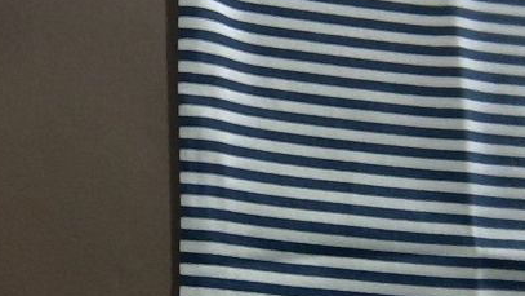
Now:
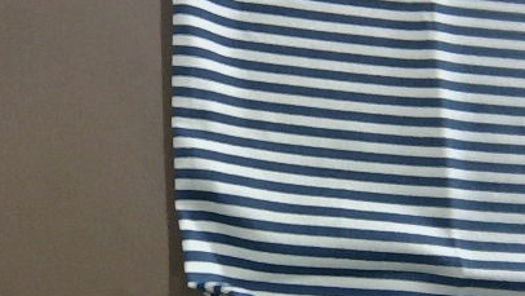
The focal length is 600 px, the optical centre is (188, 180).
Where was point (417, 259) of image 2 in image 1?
[432, 237]
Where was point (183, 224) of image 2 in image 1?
[187, 197]
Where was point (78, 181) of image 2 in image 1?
[75, 150]
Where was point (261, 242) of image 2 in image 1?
[268, 217]
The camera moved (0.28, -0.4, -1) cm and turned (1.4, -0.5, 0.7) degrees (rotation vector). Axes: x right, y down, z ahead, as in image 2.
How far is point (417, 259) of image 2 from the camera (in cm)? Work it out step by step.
In image 1: (432, 237)
Lens distortion: small
With the camera's turn undone = (432, 237) rotated by (-1.4, 0.5, -0.7) degrees = (440, 249)
Disparity in x = 440 - 417 = 23 px
Pixels from centre = 440 - 188 = 252 px
Depth = (focal length × move right - pixels from centre × move ahead) / disparity = (600 × 0.28 - 252 × (-1)) / 23 = (168 - (-252)) / 23 = 420 / 23 = 18.3 cm
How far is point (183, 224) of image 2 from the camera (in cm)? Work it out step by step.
In image 1: (187, 197)
Lens distortion: small
With the camera's turn undone = (187, 197) rotated by (-1.4, 0.5, -0.7) degrees = (193, 212)
Disparity in y = 212 - 224 = -12 px
Pixels from centre = 212 - 180 = 32 px
Depth = (focal length × move down - pixels from centre × move ahead) / disparity = (600 × (-0.4) - 32 × (-1)) / (-12) = (-240 - (-32)) / (-12) = -208 / (-12) = 17.3 cm
